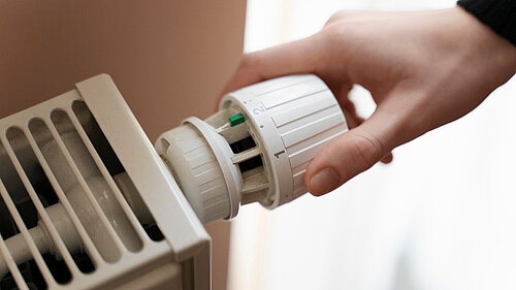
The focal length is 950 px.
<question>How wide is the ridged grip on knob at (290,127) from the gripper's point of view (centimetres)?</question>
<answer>about 5.2 cm</answer>
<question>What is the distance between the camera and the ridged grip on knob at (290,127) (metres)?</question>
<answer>about 0.399 m</answer>
